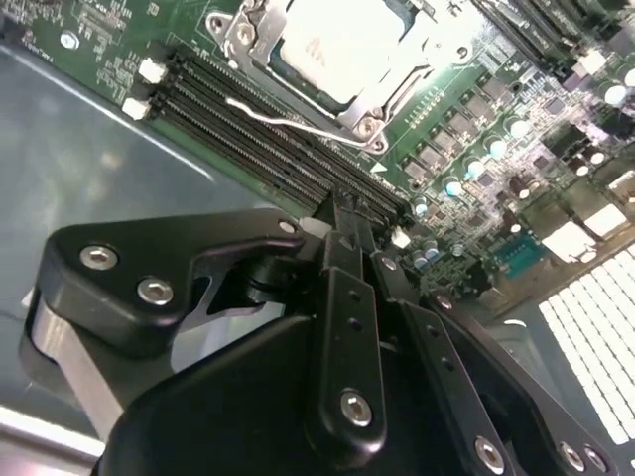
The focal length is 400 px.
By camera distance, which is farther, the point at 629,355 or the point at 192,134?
the point at 192,134

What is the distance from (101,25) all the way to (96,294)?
0.535 ft

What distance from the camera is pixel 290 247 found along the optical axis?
0.11 meters

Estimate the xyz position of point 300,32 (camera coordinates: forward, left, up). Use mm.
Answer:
(165, 7, 86)

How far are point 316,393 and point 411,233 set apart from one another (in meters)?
0.16

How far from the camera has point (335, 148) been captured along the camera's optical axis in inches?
8.02

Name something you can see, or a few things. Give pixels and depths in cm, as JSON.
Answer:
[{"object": "cpu cover", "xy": [417, 61], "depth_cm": 17.3}]

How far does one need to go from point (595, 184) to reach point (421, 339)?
170 millimetres

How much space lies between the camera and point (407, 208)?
21.5cm

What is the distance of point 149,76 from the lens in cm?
17.0

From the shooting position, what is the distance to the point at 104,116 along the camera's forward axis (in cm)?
19.0

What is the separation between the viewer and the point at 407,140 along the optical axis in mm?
199

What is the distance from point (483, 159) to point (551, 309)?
0.09 meters

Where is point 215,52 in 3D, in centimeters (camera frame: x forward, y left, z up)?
(17.9, 4.6, 8.4)

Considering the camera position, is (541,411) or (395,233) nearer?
(541,411)

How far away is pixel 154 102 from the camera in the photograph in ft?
0.59

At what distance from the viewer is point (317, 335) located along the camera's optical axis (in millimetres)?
79

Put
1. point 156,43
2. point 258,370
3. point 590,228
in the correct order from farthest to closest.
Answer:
point 590,228, point 156,43, point 258,370
